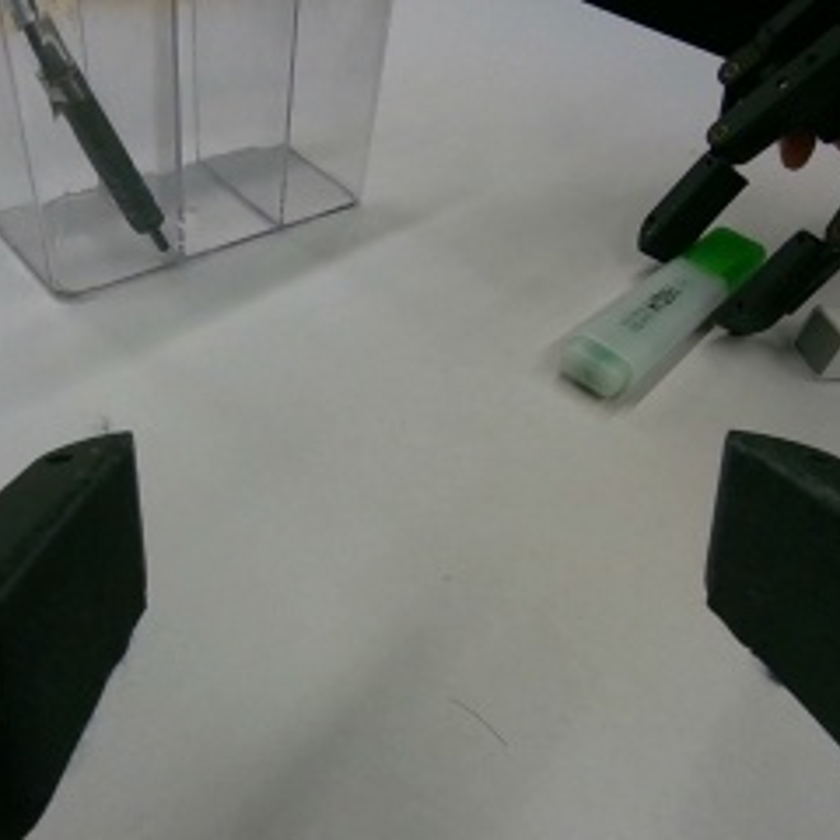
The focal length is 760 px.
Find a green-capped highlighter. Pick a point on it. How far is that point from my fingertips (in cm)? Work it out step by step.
Where the fingertips would meet: pixel (436, 463), depth ≈ 11.2 cm
Green-capped highlighter: pixel (642, 327), depth ≈ 24.1 cm
Ahead = object depth - fingertip depth = 24.1 - 11.2 = 12.9 cm
Right of the fingertips ≈ 7.8 cm
Down from the fingertips ≈ -3.6 cm
Distance = √(ahead² + right² + down²) = √(12.9² + 7.8² + (-3.6)²) = 15.5 cm
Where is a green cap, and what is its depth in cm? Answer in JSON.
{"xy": [726, 253], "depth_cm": 27.9}
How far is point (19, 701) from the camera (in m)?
0.066
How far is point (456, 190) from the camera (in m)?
0.321
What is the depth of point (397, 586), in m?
0.179
